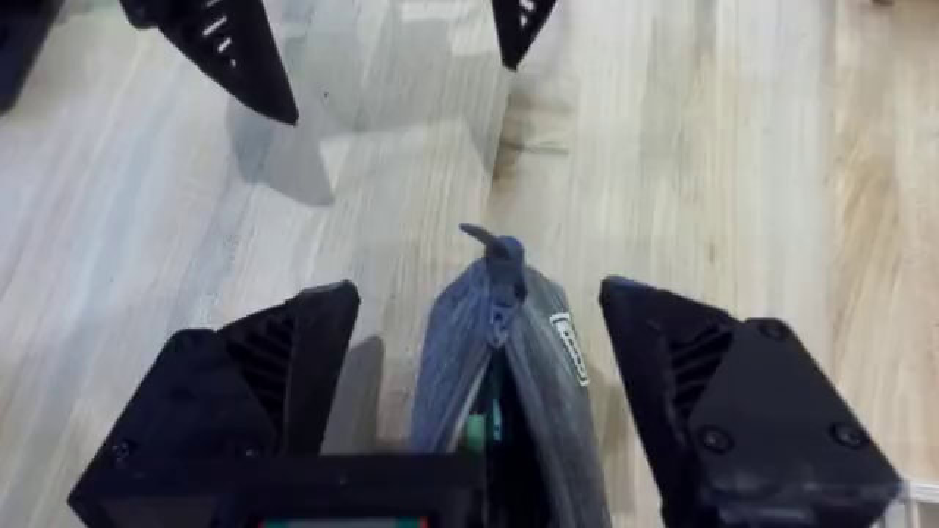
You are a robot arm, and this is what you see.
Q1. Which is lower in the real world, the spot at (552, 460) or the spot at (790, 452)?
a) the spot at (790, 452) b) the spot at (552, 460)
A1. b) the spot at (552, 460)

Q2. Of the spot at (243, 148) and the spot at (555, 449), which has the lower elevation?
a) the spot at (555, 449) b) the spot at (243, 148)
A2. b) the spot at (243, 148)

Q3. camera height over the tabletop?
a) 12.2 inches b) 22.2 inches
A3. a) 12.2 inches

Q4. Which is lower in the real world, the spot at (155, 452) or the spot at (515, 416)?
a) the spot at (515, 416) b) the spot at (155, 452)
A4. a) the spot at (515, 416)

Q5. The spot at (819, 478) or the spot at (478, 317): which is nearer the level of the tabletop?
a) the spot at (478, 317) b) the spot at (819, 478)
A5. a) the spot at (478, 317)

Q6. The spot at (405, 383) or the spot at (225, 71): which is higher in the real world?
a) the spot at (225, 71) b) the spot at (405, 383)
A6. a) the spot at (225, 71)

